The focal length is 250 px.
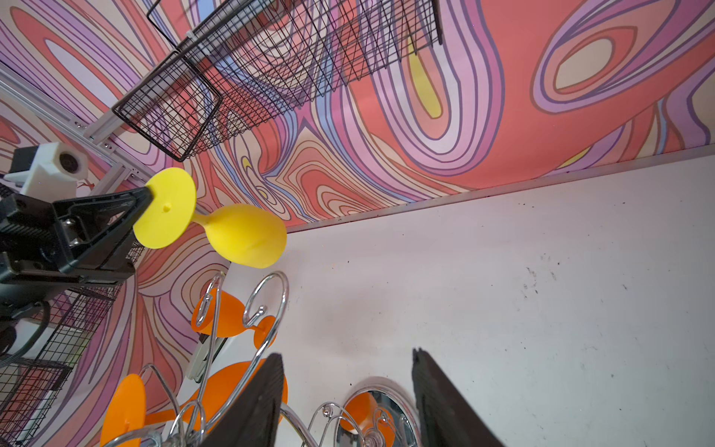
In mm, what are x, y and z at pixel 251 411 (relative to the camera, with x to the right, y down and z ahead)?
(-24, 47, 66)

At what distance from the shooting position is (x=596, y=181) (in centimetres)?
42.1

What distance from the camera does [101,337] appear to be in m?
0.594

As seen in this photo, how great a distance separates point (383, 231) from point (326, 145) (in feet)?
0.740

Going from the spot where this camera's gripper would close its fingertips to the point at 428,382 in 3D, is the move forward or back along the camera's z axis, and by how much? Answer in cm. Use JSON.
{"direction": "back", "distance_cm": 1.8}

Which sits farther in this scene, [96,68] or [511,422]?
[96,68]

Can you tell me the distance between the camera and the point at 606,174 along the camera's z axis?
430 mm

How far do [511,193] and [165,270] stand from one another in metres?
0.897

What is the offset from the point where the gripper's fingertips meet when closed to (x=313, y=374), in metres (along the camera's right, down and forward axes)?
(-0.057, 0.228, 0.400)

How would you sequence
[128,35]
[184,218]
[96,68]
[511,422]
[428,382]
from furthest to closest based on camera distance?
[96,68] → [128,35] → [511,422] → [184,218] → [428,382]

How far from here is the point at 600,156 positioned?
43.5 cm

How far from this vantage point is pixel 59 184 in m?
0.262

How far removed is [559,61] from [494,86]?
0.254 ft

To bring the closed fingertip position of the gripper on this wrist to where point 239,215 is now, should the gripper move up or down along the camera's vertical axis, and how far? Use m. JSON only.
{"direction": "up", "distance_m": 0.060}

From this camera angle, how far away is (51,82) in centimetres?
52.8

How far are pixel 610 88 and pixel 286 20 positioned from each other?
18.75 inches

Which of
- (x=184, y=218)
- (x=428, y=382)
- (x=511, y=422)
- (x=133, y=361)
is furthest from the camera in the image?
(x=133, y=361)

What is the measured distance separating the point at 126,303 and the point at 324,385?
555mm

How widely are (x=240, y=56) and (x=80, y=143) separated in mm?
499

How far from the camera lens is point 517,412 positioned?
327mm

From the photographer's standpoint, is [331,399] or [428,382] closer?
[428,382]

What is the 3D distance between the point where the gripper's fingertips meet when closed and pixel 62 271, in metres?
0.270

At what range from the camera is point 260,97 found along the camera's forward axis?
48.1 centimetres

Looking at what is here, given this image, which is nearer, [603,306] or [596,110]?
[603,306]

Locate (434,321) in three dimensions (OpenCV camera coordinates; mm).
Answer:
(159, 160, 434)

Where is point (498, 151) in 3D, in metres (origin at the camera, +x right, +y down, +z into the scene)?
(0.292, -0.127, 0.468)

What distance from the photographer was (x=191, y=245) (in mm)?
804
